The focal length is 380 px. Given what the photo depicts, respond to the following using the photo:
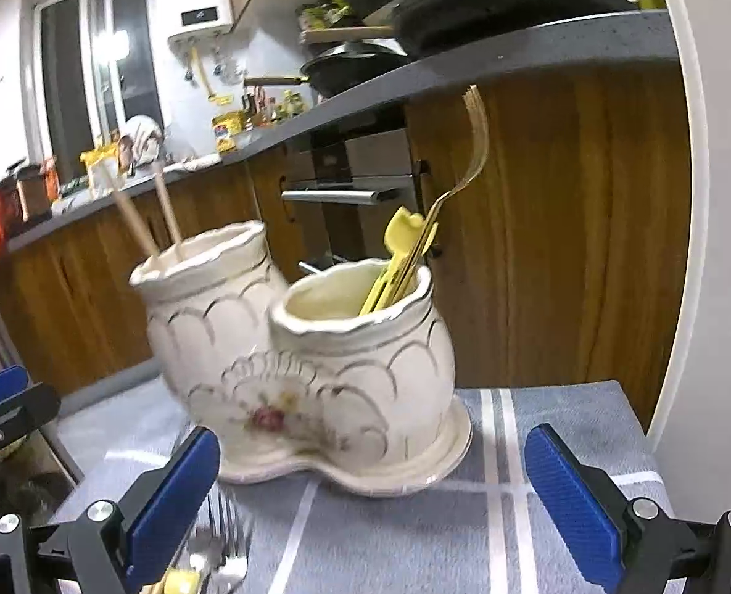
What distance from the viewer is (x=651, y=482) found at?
0.154 metres

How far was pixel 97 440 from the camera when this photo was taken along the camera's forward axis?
106.4 cm

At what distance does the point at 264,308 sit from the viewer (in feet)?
0.613

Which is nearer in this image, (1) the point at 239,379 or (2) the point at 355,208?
(1) the point at 239,379

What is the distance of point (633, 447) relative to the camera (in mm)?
182

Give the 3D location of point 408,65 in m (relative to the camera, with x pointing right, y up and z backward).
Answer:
(0.055, 0.307, -0.433)

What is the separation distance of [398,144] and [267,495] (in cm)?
52.3

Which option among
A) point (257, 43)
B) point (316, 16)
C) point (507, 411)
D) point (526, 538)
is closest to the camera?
point (526, 538)

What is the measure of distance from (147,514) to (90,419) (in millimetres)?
1618

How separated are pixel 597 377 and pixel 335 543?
1.160 feet

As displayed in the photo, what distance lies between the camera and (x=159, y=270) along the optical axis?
209mm

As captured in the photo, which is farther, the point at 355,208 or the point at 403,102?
the point at 355,208

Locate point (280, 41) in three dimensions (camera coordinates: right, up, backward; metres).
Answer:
(-0.424, 1.307, -1.571)

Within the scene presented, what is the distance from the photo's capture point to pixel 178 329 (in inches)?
6.79

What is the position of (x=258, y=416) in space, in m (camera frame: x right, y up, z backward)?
(-0.057, -0.062, -0.188)

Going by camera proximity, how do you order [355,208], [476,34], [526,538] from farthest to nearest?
[355,208]
[476,34]
[526,538]

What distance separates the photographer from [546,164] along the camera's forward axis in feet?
1.157

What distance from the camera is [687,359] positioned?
18.1cm

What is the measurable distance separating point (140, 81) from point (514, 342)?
2.226m

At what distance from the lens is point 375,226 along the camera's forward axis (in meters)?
0.717

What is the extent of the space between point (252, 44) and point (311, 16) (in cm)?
44.5

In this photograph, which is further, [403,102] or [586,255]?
[403,102]

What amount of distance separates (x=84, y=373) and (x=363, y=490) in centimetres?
159.3
